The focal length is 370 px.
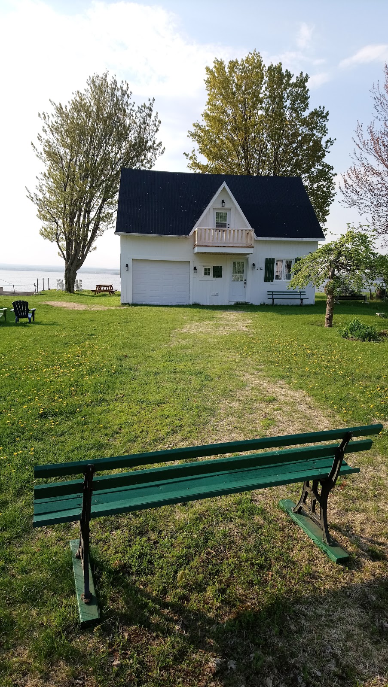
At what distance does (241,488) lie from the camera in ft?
9.66

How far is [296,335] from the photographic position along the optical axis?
12.0 metres

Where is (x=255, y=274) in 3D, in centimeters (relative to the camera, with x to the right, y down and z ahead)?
(378, -421, 2248)

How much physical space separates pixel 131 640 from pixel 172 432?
2834mm

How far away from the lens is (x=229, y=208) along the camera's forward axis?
70.7 feet

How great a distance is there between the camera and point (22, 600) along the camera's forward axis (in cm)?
260

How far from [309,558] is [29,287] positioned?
35.8m

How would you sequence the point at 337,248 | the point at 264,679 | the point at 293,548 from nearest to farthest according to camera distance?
the point at 264,679 < the point at 293,548 < the point at 337,248

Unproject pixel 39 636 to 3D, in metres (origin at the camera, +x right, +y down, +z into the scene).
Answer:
(-0.98, 1.87, 2.34)

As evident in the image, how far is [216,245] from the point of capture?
20.6 meters

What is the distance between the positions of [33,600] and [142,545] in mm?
899

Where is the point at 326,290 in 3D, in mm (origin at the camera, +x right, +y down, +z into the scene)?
(4889, -1944, 13594)

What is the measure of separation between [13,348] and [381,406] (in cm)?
879

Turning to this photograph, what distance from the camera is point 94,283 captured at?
145 feet

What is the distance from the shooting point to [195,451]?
2484 millimetres

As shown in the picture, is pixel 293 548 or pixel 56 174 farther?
pixel 56 174

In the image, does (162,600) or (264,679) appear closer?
(264,679)

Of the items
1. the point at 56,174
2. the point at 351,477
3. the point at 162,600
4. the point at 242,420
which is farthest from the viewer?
the point at 56,174

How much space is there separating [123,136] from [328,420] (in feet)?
102

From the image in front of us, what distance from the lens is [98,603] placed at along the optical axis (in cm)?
261

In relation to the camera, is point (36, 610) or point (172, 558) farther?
point (172, 558)

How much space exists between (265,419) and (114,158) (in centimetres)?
3041

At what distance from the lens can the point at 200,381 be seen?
7.31 meters
